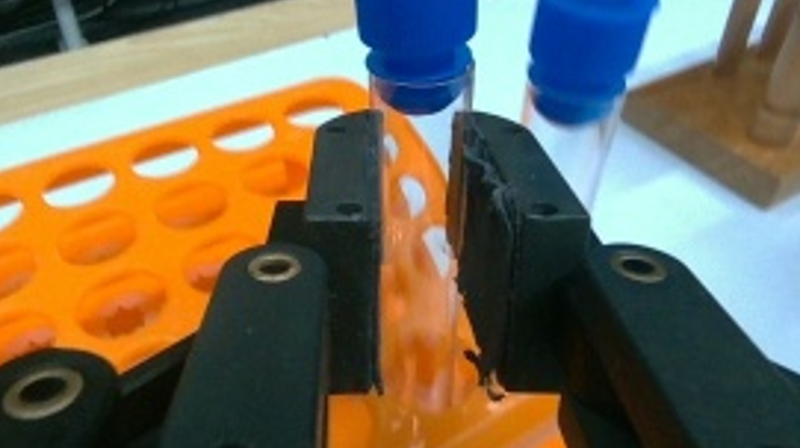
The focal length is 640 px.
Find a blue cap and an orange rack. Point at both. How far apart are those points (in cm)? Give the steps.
Blue cap: pixel (594, 7), depth ≈ 8.5 cm
Orange rack: pixel (69, 252), depth ≈ 14.6 cm
Offset in the image plane ≈ 10.6 cm
Depth offset = 14.6 - 8.5 = 6.1 cm
Distance = sqrt(offset in the image plane^2 + depth offset^2) = sqrt(10.6^2 + 6.1^2) = 12.2 cm
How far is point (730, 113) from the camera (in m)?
0.244
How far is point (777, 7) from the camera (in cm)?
26.3
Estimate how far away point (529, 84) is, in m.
0.094
